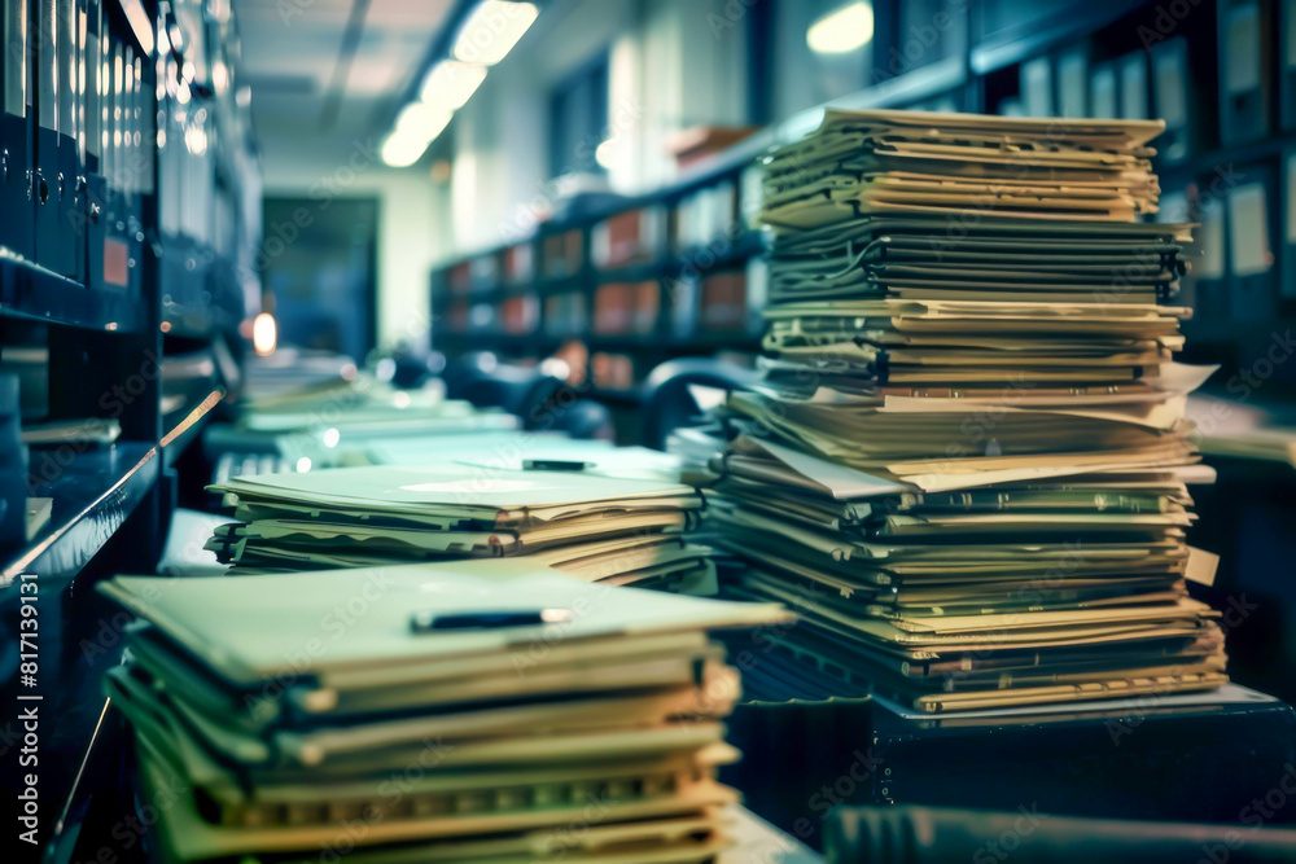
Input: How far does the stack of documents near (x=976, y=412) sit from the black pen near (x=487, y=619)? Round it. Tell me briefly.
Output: Somewhere around 0.5 meters.
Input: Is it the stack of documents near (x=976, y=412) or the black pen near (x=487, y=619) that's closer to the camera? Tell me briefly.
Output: The nearer one is the black pen.
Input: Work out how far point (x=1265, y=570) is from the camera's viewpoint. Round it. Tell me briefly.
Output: Looks like 1.8 meters.
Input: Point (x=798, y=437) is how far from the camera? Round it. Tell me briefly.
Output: Estimated at 1.3 meters.
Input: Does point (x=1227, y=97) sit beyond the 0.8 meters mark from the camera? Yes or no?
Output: yes
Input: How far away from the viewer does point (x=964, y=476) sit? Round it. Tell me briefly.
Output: Roughly 1.2 meters from the viewpoint.
